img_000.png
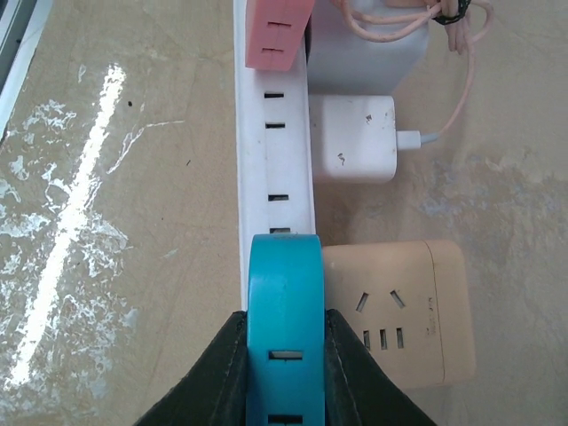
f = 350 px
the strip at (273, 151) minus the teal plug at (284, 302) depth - 0.05 m
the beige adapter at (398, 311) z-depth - 0.14 m
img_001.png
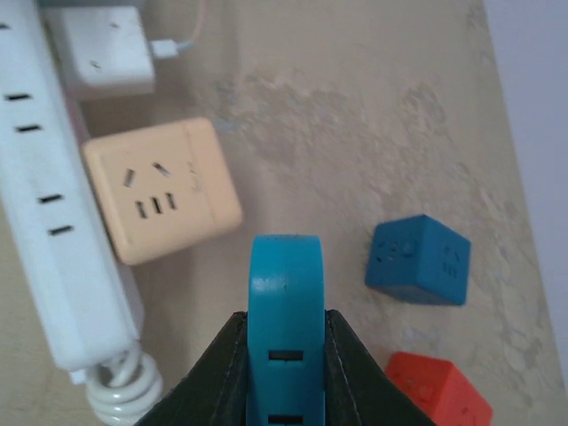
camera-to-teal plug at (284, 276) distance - 0.09 m
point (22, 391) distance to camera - 0.18 m
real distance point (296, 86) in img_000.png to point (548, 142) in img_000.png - 0.23 m
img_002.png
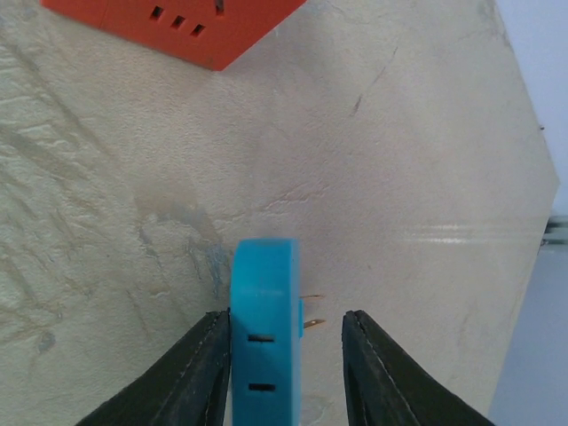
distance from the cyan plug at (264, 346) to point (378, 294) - 0.11 m
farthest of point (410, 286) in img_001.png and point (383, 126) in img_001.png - point (383, 126) in img_001.png
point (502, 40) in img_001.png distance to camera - 0.50 m
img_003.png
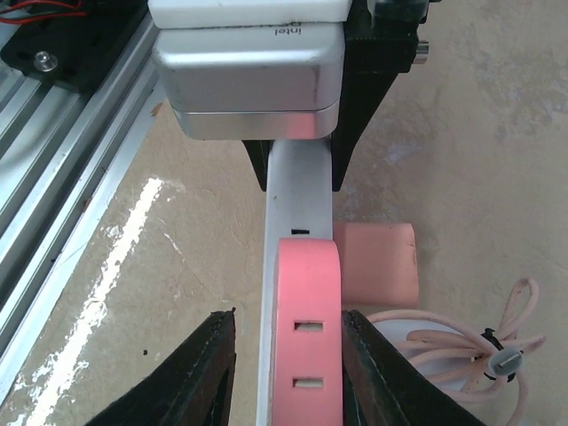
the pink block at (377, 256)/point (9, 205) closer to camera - the pink block at (377, 256)
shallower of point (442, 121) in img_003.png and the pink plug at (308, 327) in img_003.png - the pink plug at (308, 327) in img_003.png
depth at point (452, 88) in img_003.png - 0.31 m
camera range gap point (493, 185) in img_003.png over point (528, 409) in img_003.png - 0.06 m
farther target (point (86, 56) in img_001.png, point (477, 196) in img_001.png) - point (477, 196) in img_001.png
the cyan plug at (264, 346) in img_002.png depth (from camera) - 0.09 m
